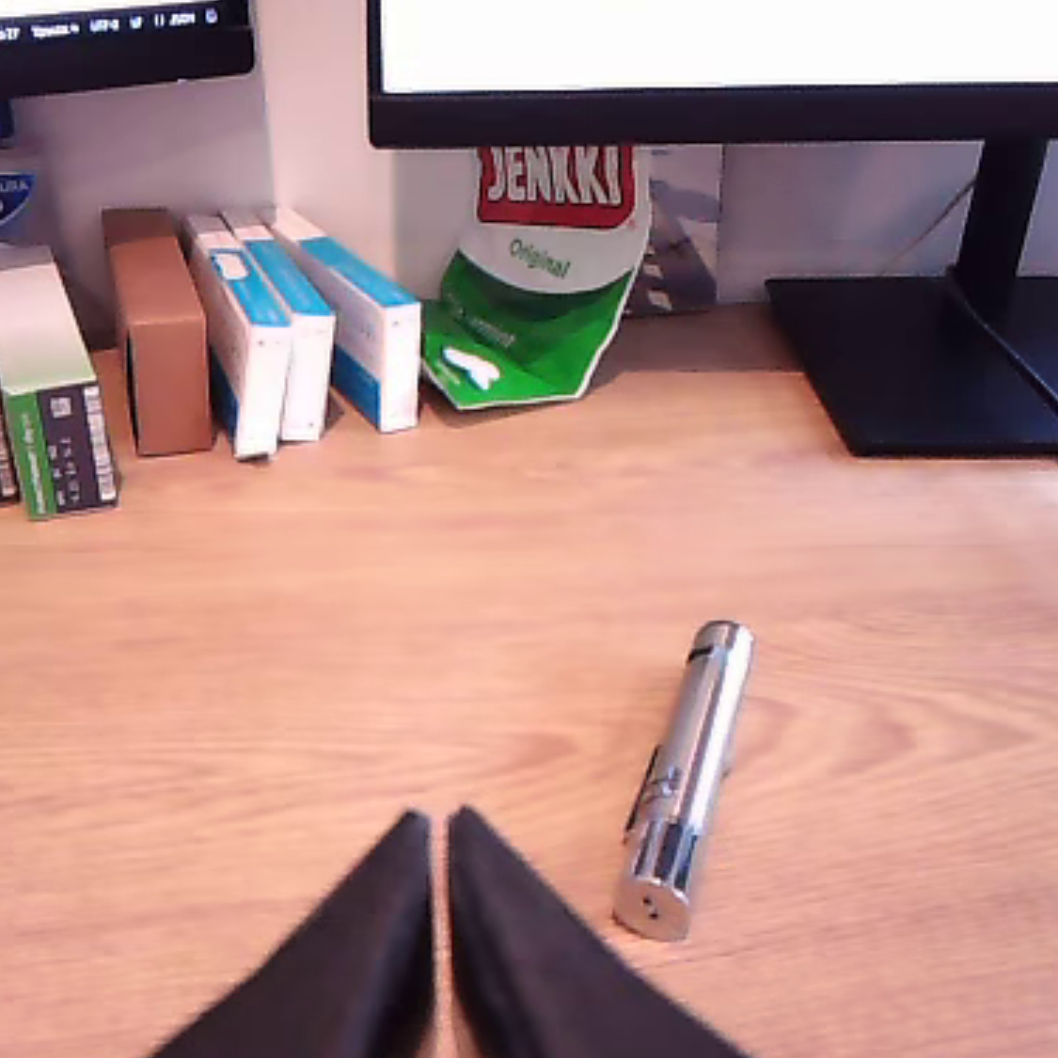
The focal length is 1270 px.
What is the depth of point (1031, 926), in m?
0.29
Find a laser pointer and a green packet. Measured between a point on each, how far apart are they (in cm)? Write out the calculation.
Laser pointer: at (686, 777), depth: about 31.0 cm
Green packet: at (531, 297), depth: about 58.2 cm
Offset in the image plane: about 17.8 cm
Depth offset = 58.2 - 31.0 = 27.2 cm
Straight-line distance = sqrt(offset in the image plane^2 + depth offset^2) = sqrt(17.8^2 + 27.2^2) = 32.5 cm
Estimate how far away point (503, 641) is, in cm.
38.8
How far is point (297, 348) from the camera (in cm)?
48.6
